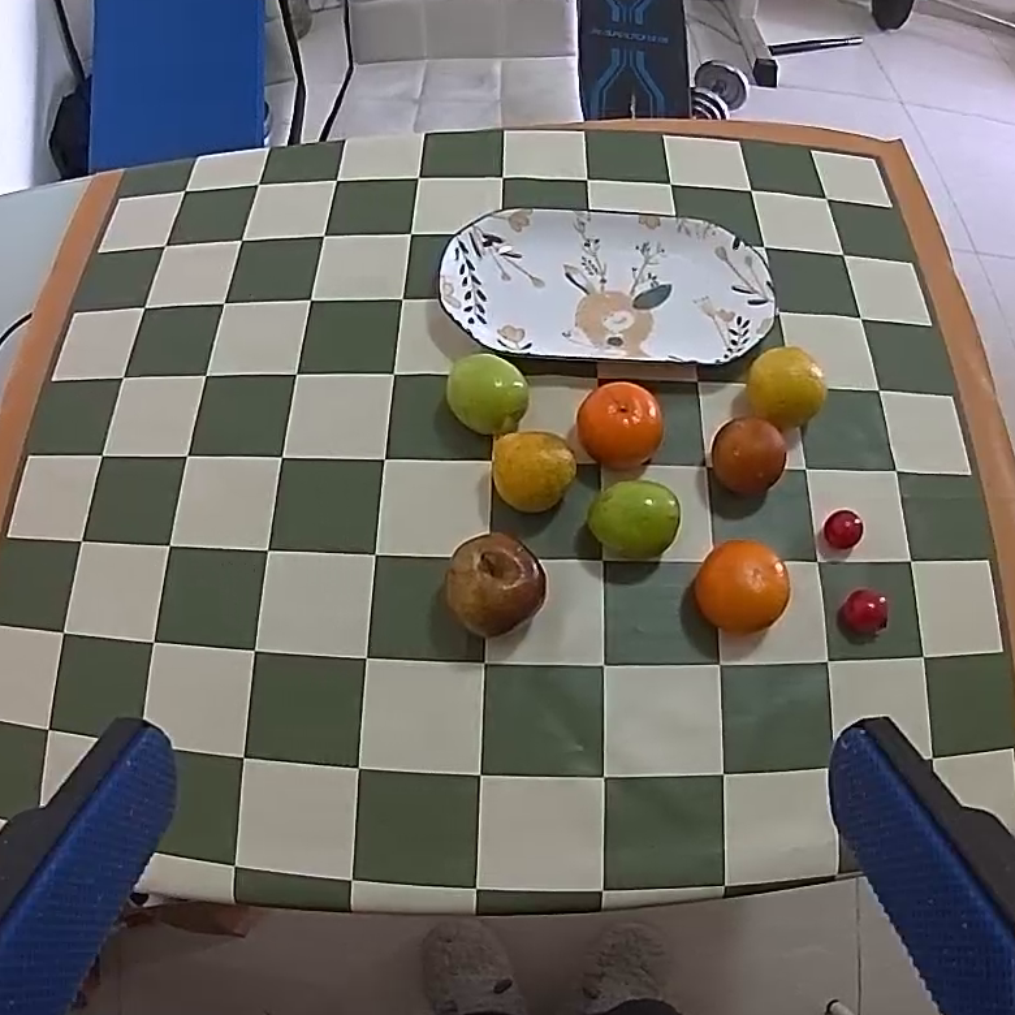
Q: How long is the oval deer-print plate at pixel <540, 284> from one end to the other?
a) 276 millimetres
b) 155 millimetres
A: a
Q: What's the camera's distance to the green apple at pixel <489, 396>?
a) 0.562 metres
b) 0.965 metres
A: a
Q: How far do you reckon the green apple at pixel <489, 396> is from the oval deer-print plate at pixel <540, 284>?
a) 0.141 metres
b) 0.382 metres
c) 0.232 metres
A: a
